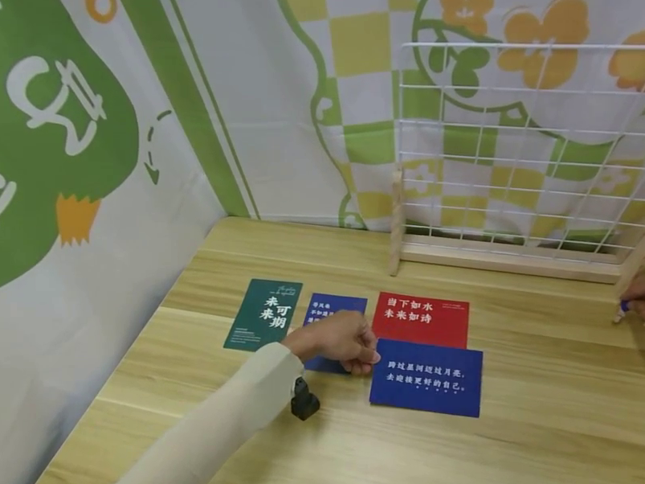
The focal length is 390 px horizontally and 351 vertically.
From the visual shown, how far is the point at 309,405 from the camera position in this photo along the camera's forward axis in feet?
1.490

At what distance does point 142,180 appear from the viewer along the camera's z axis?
0.644 meters

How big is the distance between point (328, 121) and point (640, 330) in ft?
1.824

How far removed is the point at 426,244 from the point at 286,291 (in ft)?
0.834

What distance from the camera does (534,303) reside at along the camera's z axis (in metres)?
0.582

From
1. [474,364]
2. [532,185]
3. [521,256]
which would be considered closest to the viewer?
[474,364]

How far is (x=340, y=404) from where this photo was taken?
1.701ft

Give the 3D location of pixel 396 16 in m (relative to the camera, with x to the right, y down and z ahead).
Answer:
(0.089, -0.296, 0.474)

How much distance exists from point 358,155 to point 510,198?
241mm

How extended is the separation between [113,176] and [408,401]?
21.00 inches

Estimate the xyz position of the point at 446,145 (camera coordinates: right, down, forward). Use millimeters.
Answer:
(181, -156, 566)

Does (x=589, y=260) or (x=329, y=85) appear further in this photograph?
(x=589, y=260)

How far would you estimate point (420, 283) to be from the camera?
638 mm

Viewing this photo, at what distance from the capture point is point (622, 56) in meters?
0.385

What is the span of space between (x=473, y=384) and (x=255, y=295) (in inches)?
14.74

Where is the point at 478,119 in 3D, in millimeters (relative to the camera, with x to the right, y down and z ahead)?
(203, -176, 504)

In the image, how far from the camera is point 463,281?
2.055 ft

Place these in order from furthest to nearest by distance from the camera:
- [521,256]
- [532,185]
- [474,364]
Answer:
[521,256], [532,185], [474,364]

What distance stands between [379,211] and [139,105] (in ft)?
1.379

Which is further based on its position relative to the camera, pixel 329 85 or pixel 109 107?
pixel 109 107

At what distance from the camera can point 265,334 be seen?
61.4 centimetres

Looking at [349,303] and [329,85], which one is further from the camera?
[349,303]

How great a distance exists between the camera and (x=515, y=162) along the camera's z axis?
19.43 inches
